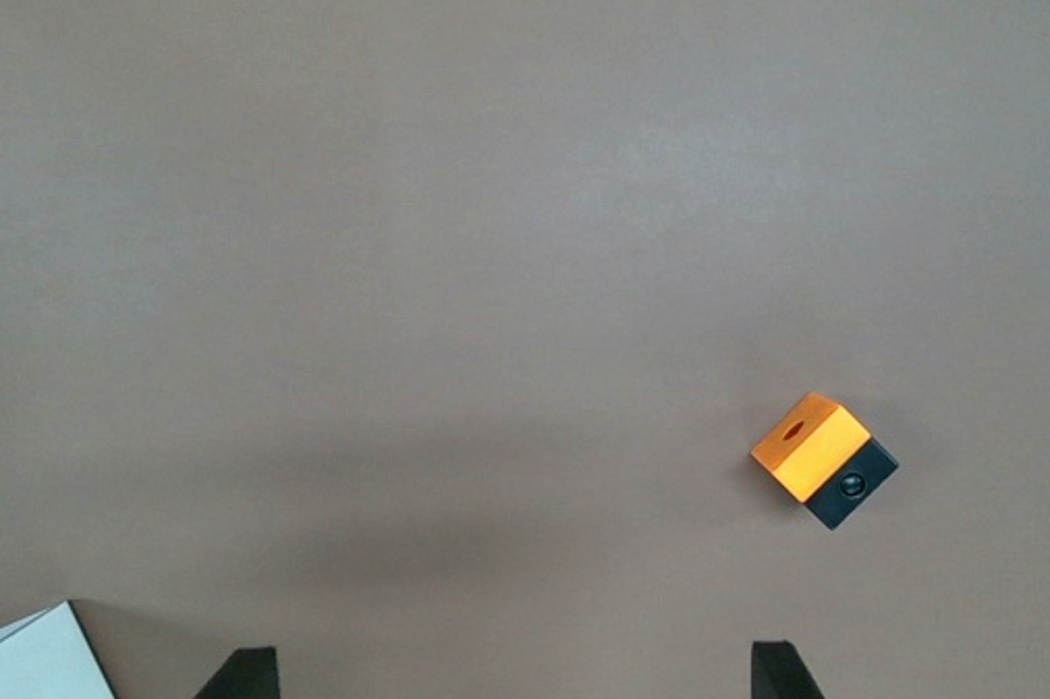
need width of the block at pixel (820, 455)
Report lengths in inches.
3.4
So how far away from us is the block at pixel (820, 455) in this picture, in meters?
0.585
